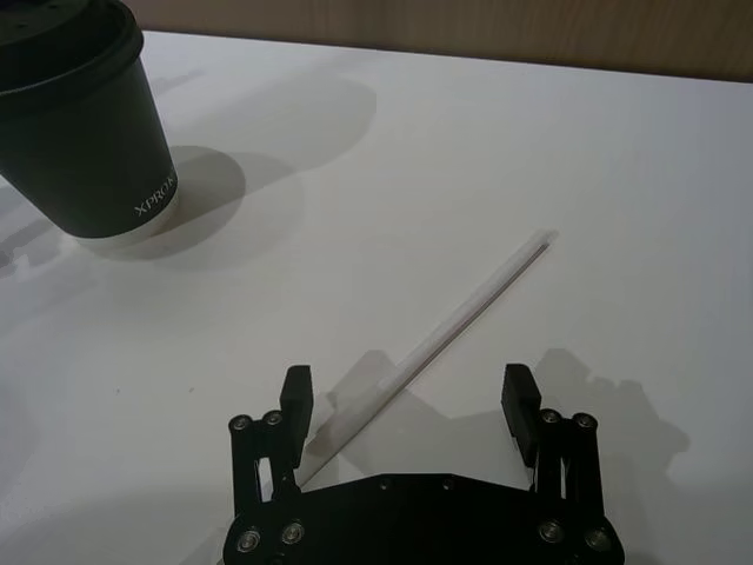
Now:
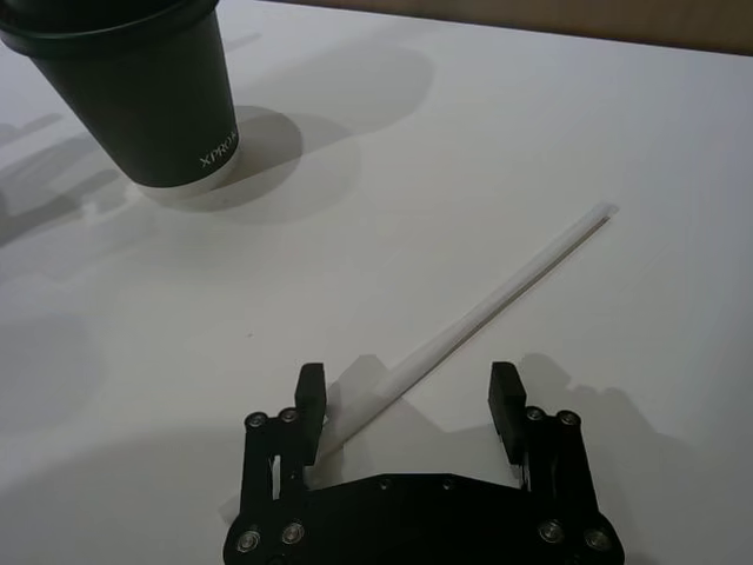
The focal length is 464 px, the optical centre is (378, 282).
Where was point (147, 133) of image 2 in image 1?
[76, 186]
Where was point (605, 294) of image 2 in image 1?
[549, 321]
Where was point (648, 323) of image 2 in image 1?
[591, 347]
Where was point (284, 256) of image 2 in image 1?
[228, 302]
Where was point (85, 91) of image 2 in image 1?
[2, 148]
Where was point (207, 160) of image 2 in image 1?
[143, 208]
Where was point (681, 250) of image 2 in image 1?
[619, 271]
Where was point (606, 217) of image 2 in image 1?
[546, 243]
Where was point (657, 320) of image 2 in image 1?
[599, 344]
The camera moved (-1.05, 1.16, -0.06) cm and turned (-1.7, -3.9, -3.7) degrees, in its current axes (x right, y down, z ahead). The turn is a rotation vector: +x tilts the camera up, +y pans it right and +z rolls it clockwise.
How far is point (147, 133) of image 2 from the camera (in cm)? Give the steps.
In image 1: (76, 186)
Lens distortion: small
Corrected for the turn = (76, 186) rotated by (1.7, 3.9, 3.7) degrees = (124, 158)
Disparity in y = 158 − 133 = 25 px
Pixels from centre = 158 − 282 = -124 px
Depth = (focal length × move down − pixels from centre × move ahead) ÷ disparity = (464 × 1.16 − (-124) × (-0.06)) ÷ 25 = (538.24 − 7.44) ÷ 25 = 530.8 ÷ 25 = 21.2 cm
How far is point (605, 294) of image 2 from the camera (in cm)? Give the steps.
In image 1: (549, 321)
Lens distortion: small
Corrected for the turn = (549, 321) rotated by (1.7, 3.9, 3.7) degrees = (583, 320)
Disparity in y = 320 − 294 = 26 px
Pixels from centre = 320 − 282 = 38 px
Depth = (focal length × move down − pixels from centre × move ahead) ÷ disparity = (464 × 1.16 − 38 × (-0.06)) ÷ 26 = (538.24 − (-2.28)) ÷ 26 = 540.52 ÷ 26 = 20.8 cm
